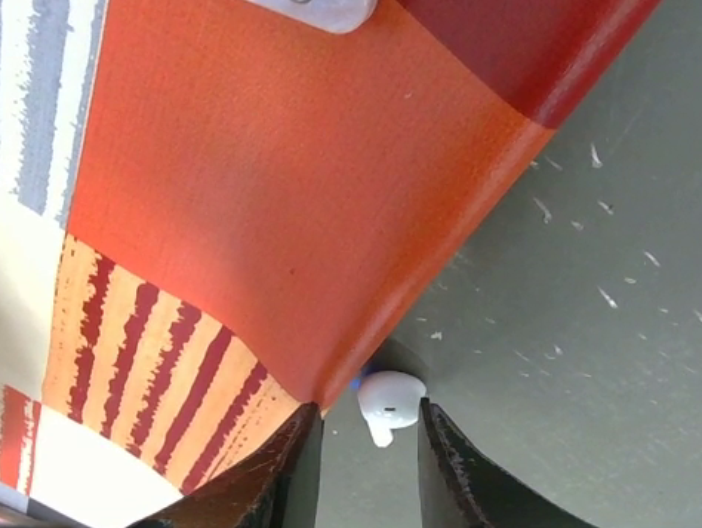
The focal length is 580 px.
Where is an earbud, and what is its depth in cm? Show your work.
Pixel: (390, 395)
Edges: (363, 416), (425, 391)
Span in the image = sqrt((425 - 363)^2 + (416 - 391)^2) = 67 px
Real span ≈ 1.8 cm
Distance from the camera = focal length * real span / span in the image = 580 * 1.8 / 67 = 15.6 cm
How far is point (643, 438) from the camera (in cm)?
15.0
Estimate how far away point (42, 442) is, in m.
0.231
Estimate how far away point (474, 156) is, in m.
0.102
